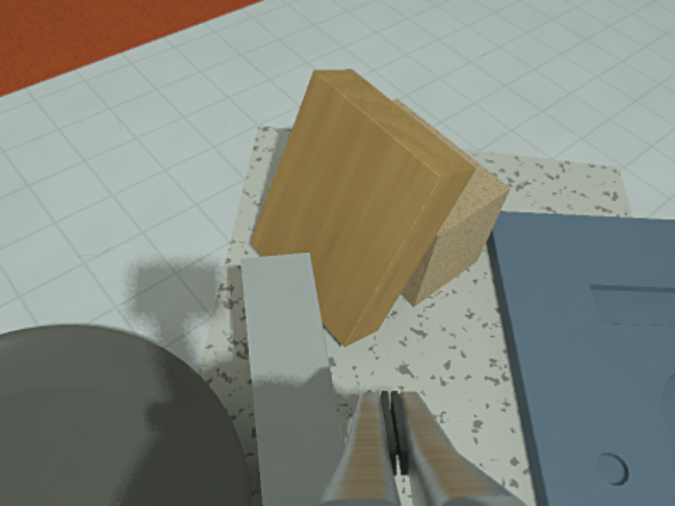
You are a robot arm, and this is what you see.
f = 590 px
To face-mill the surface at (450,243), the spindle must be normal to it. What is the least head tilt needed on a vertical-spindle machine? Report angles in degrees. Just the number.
90
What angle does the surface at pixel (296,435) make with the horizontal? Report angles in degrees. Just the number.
0
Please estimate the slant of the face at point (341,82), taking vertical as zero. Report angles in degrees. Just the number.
69
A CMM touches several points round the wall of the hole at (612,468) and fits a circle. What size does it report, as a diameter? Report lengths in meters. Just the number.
0.014
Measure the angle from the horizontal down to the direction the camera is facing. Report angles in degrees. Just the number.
53
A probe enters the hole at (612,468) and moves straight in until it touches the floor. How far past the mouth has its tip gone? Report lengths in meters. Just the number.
0.003
